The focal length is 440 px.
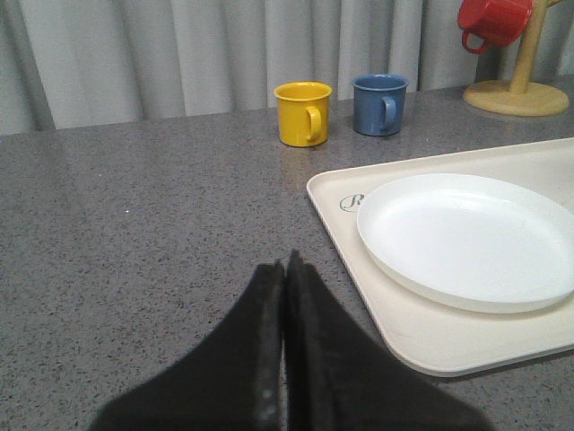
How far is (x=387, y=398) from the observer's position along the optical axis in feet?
0.199

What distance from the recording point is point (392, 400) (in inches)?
2.36

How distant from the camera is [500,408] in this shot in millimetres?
252

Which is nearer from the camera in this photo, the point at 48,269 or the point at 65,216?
the point at 48,269

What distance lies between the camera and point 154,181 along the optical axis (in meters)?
0.517

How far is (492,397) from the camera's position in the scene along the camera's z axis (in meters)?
0.258

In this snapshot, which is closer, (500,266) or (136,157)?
(500,266)

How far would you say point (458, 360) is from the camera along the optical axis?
0.925ft

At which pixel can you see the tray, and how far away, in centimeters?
[448, 346], 29.2 centimeters

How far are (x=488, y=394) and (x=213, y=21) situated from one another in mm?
587

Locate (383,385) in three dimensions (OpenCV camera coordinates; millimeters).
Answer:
(14, 27, 64)

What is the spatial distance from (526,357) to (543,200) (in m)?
0.184

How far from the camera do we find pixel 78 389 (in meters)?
0.275

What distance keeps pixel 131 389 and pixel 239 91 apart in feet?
1.807

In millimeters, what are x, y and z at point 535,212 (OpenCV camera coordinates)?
(227, 15, 406)

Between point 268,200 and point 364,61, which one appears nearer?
point 268,200

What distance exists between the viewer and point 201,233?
418 millimetres

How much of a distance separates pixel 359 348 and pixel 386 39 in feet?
2.450
